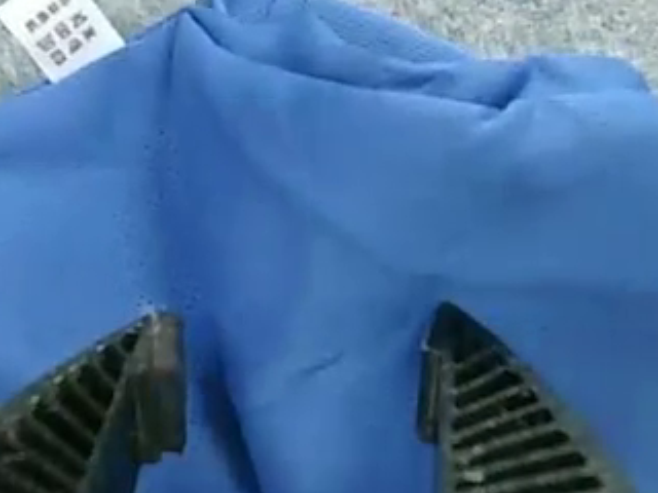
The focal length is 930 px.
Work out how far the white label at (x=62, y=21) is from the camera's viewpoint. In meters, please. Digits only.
0.161
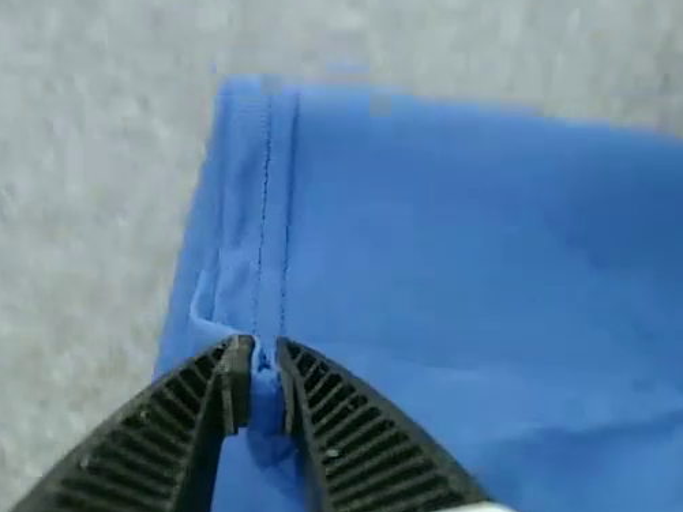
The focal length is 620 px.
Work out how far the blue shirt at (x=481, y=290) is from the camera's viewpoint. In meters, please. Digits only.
0.173
